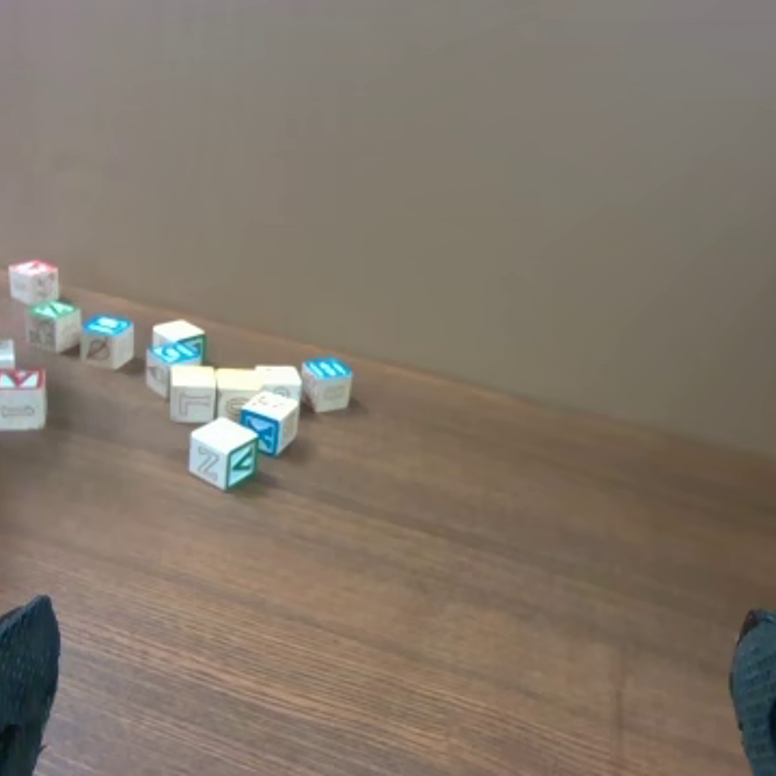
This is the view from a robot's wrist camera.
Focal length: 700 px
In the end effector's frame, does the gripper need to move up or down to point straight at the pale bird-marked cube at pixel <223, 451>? Down.
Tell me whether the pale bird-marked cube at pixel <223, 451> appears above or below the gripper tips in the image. Above.
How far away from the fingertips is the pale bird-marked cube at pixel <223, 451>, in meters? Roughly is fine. 0.34m.
